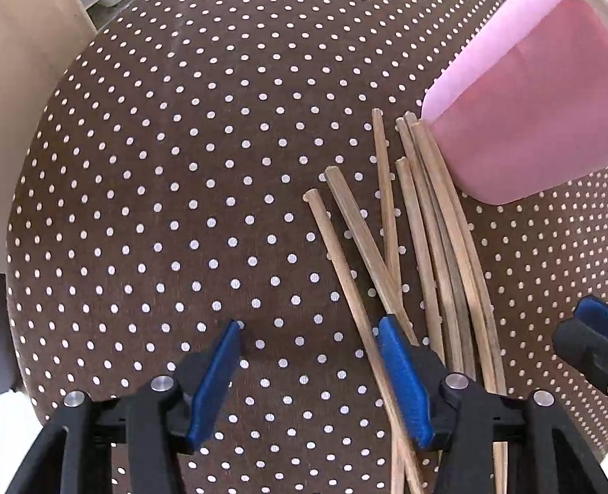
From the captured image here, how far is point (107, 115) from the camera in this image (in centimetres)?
12.2

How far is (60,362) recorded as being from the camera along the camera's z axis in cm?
10.5

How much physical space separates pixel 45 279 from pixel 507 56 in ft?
0.651

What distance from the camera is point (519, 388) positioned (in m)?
0.131

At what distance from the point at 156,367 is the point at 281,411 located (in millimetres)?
55

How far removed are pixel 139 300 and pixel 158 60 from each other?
11.8cm

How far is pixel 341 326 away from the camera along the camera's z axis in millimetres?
122

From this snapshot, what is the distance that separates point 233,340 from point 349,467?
8.4 centimetres

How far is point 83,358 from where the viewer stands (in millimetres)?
107

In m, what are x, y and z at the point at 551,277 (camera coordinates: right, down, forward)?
(0.148, 0.019, 0.143)

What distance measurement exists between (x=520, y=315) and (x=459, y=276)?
0.182 feet

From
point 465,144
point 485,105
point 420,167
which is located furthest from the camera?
point 420,167

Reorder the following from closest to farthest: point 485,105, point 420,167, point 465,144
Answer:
1. point 485,105
2. point 465,144
3. point 420,167

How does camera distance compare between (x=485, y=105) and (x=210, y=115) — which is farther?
(x=210, y=115)

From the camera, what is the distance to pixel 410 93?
0.461ft

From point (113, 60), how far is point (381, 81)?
0.145 metres

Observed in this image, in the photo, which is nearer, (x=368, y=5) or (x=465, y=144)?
(x=465, y=144)

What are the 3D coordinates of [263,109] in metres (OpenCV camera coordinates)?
(-0.018, -0.061, 0.129)

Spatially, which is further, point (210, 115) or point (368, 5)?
point (368, 5)

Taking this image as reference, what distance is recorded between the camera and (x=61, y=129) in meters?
0.116

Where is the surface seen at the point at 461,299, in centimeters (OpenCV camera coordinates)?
(7.0, 2.4, 12.5)

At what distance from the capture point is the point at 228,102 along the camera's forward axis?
12.8cm

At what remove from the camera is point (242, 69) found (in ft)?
0.428
